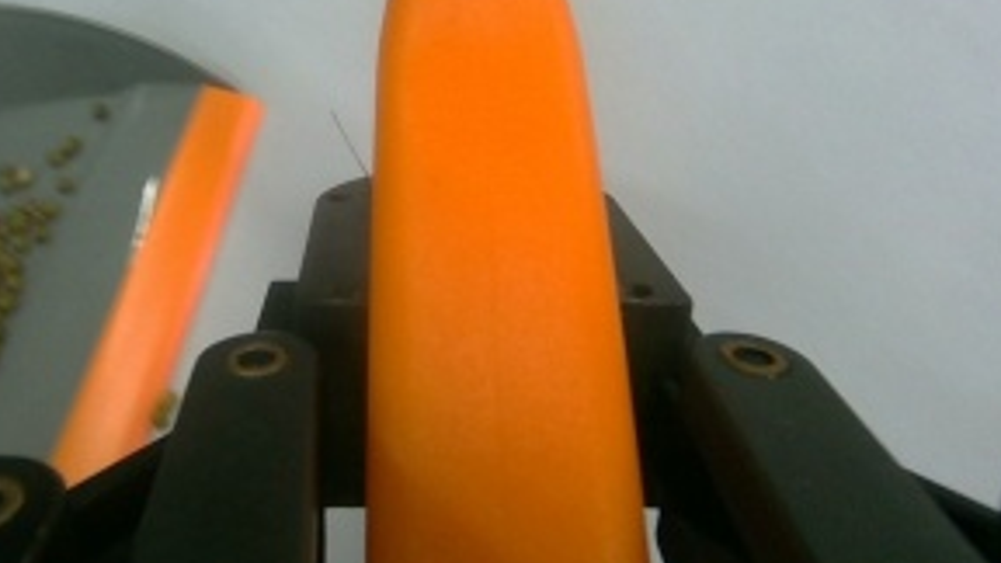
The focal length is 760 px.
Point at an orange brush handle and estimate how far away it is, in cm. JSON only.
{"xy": [502, 446], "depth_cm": 6.6}
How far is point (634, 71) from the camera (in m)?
0.202
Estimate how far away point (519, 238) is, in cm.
7.5
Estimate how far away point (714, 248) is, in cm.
17.3
